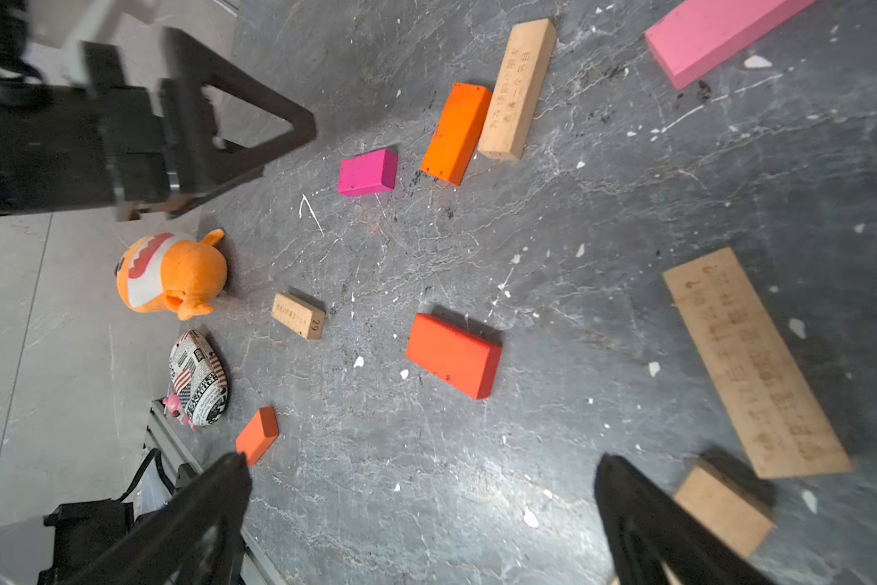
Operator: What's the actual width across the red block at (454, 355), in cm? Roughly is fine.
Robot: About 3cm.
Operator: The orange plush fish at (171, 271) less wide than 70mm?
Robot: no
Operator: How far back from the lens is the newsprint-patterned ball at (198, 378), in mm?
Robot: Its depth is about 449mm.
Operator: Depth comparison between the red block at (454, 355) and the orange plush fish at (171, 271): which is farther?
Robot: That would be the orange plush fish.
